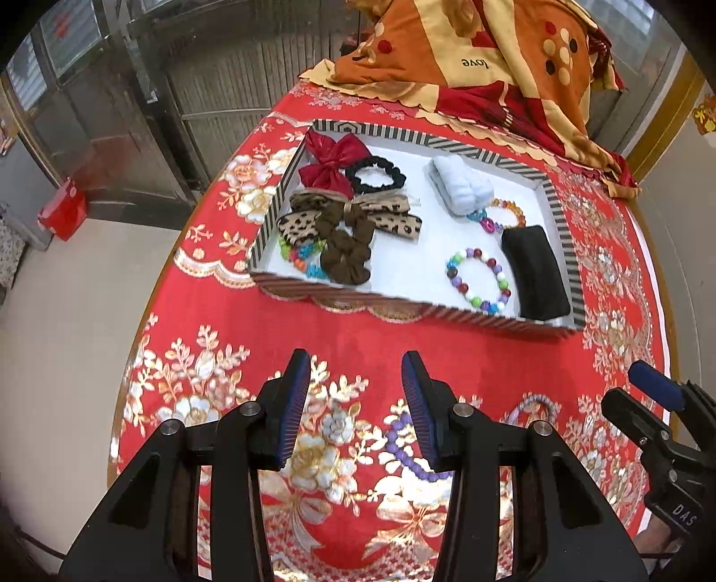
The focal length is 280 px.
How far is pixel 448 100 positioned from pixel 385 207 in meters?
0.30

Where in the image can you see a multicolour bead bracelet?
[479, 280]

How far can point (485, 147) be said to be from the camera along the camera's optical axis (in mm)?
360

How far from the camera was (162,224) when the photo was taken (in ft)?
4.04

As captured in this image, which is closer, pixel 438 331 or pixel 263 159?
pixel 438 331

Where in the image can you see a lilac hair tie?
(533, 408)

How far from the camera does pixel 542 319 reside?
0.730ft

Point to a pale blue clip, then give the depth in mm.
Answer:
(463, 184), 261 mm

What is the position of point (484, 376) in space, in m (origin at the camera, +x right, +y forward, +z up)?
(0.118, 0.223, -0.075)

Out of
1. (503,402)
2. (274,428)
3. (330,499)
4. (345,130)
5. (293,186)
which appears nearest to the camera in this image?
(274,428)

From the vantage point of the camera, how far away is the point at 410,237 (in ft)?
0.90

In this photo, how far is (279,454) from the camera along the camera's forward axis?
0.218ft

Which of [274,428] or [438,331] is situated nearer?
[274,428]

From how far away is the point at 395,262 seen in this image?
0.26m

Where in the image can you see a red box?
[63,215]

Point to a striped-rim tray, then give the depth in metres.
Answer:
[499,160], 0.300 metres

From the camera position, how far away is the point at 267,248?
0.25m

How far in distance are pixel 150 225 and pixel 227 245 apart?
1.46 m

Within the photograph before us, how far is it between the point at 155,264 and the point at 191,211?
0.34 meters

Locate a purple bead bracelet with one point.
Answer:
[405, 443]

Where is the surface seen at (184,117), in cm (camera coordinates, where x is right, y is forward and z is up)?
(-66.8, 76.6, 68.6)

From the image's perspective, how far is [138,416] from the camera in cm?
18.3

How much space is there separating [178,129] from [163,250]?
0.65m
